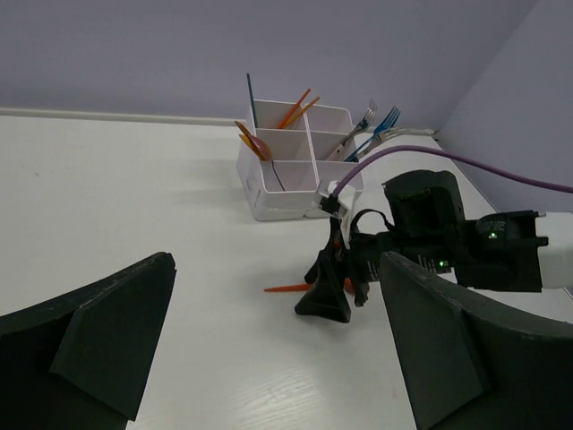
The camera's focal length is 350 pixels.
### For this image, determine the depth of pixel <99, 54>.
Approx. 0.567 m.

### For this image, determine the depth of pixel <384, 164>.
Approx. 0.805 m.

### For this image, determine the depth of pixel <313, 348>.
Approx. 0.459 m.

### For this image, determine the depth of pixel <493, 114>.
Approx. 0.874 m.

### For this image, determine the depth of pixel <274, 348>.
Approx. 0.442 m.

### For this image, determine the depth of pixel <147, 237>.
Approx. 0.487 m.

